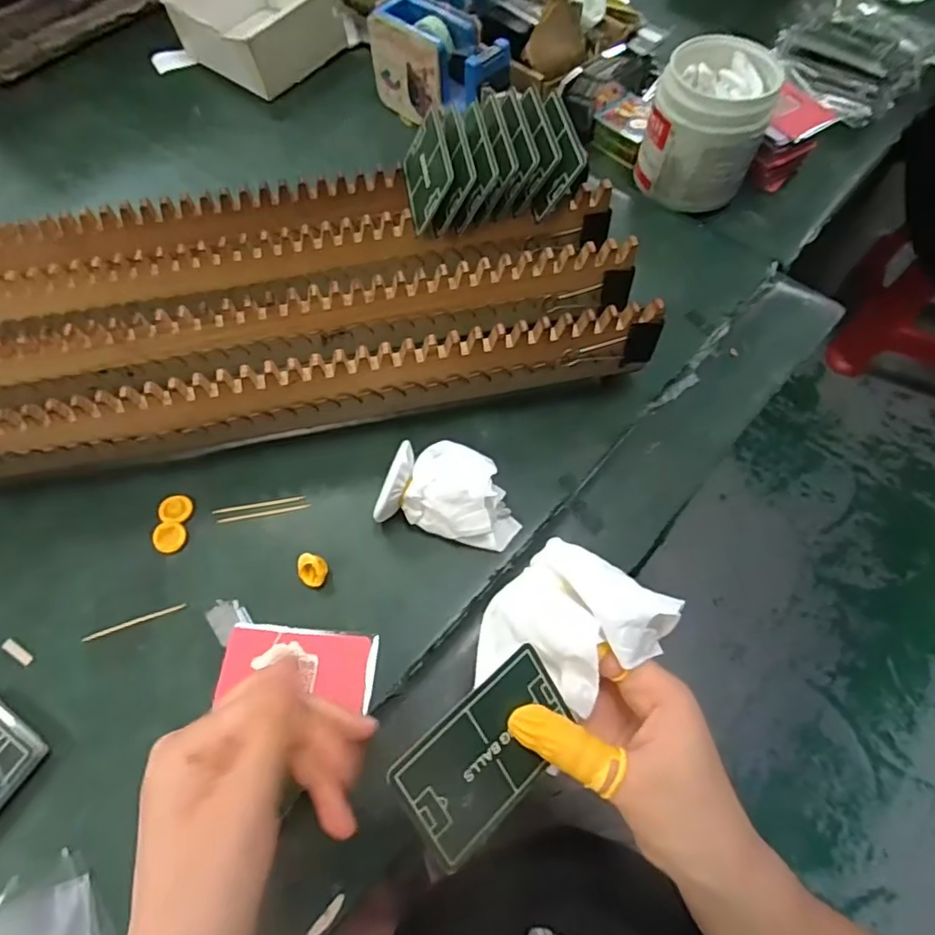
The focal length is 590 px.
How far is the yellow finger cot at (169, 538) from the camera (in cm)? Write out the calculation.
Opposite edges: (151, 538), (188, 538)
Actual size ≈ 2.4 cm
Apparent size = 188 - 151 = 37 px
Distance from the camera = focal length * actual size / apparent size = 590 * 2.4 / 37 = 38.3 cm
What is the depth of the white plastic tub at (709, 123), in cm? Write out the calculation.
Opposite edges: (737, 36), (671, 210)
Actual size ≈ 16.2 cm
Apparent size = sqrt((737 - 671)^2 + (210 - 36)^2) = 186 px
Distance from the camera = focal length * actual size / apparent size = 590 * 16.2 / 186 = 51.4 cm
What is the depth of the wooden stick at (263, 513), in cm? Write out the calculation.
Opposite edges: (217, 522), (310, 506)
Actual size ≈ 6.4 cm
Apparent size = sqrt((310 - 217)^2 + (522 - 506)^2) = 94 px
Distance from the camera = focal length * actual size / apparent size = 590 * 6.4 / 94 = 40.2 cm
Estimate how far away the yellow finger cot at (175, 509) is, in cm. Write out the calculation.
Opposite edges: (157, 509), (194, 509)
Actual size ≈ 2.5 cm
Apparent size = 194 - 157 = 37 px
Distance from the camera = focal length * actual size / apparent size = 590 * 2.5 / 37 = 39.9 cm
